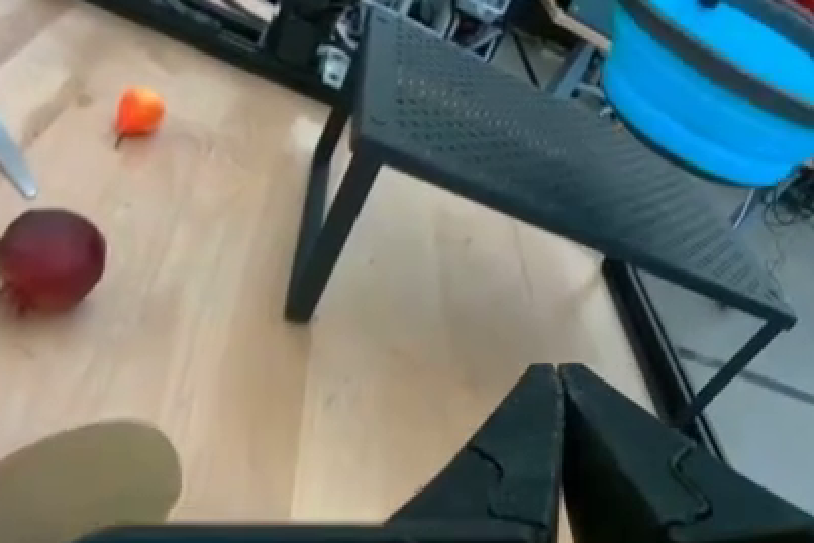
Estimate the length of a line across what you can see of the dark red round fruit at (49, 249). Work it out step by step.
Real size: about 4.8 cm
Opposite edges: (49, 210), (49, 311)
Size in the image = 311 - 210 = 101 px
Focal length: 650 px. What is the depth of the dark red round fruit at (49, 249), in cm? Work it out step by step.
Distance from the camera = focal length * real size / size in the image = 650 * 4.8 / 101 = 30.9 cm
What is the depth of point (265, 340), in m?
0.381
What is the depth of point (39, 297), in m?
0.305
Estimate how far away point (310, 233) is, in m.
0.462
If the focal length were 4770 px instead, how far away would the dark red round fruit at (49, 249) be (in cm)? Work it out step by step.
Distance from the camera = focal length * real size / size in the image = 4770 * 4.8 / 101 = 226.7 cm
